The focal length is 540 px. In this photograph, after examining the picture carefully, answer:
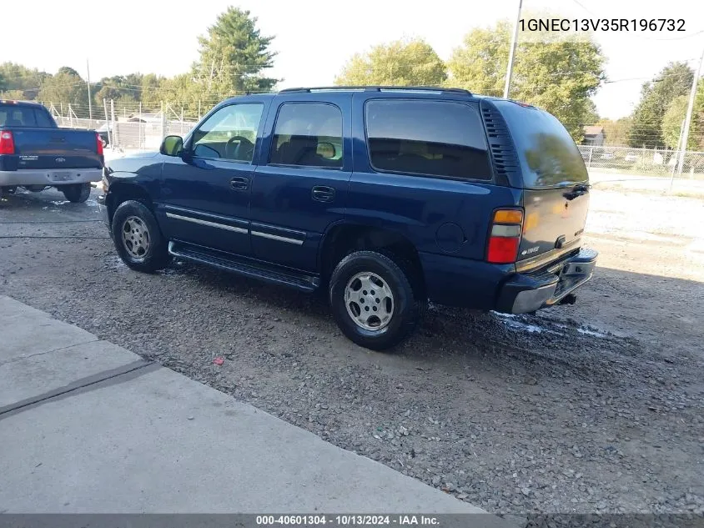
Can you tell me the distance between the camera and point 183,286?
5.61 metres

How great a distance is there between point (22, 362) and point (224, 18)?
198ft

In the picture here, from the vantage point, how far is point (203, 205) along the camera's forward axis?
16.7 feet

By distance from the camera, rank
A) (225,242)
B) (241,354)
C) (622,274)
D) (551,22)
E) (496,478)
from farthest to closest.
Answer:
(551,22), (622,274), (225,242), (241,354), (496,478)

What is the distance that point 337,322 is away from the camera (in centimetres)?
437

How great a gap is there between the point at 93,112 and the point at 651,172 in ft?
163

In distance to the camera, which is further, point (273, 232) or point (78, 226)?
point (78, 226)

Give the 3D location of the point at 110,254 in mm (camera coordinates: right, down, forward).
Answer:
(-3032, -115, 6775)

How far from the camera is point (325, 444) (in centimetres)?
295

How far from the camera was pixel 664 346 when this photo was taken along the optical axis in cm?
460

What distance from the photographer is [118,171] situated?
578 centimetres

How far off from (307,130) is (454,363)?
2250mm

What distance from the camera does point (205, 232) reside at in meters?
5.16

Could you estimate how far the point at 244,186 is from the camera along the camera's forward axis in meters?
4.73

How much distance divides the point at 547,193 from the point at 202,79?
61735 mm

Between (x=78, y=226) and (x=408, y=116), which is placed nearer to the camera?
(x=408, y=116)

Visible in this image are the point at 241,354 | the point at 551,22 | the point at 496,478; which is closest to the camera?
the point at 496,478

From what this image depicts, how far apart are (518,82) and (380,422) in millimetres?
39905

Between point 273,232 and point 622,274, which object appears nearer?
point 273,232

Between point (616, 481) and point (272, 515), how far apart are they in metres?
1.75

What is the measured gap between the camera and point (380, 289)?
13.5 feet

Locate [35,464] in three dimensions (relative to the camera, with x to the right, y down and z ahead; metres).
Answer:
(-1.57, 0.99, 2.68)

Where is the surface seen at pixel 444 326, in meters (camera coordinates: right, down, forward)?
(0.83, 0.57, 4.88)
